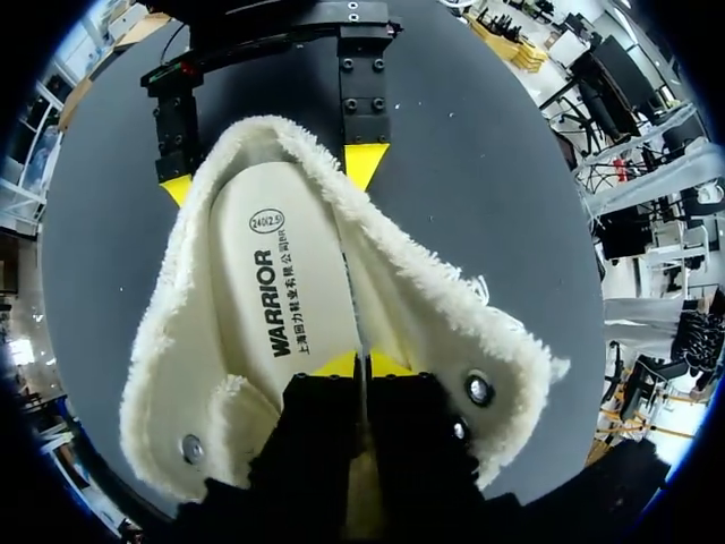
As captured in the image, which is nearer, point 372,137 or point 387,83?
point 372,137

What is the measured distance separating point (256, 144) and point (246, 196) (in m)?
0.026

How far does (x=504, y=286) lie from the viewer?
0.143 m

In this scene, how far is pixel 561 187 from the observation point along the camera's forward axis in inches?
6.50

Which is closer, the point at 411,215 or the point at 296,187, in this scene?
the point at 296,187

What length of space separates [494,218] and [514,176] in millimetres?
50

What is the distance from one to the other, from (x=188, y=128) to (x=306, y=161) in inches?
2.75

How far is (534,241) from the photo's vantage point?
5.97 inches

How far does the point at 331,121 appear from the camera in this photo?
137 millimetres

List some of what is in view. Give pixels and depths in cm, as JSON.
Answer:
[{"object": "insole", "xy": [266, 285], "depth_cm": 10.1}]

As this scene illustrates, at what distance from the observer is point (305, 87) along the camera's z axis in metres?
0.137

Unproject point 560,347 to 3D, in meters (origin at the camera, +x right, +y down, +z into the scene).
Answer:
(0.172, 0.072, 0.149)

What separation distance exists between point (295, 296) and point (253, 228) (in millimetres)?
37

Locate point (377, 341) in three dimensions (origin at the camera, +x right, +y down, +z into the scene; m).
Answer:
(0.006, 0.033, 0.101)

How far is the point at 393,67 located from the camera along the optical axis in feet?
0.490

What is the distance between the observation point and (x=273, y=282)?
0.102 meters

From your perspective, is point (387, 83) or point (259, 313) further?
point (387, 83)

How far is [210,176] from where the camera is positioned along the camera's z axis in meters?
0.082
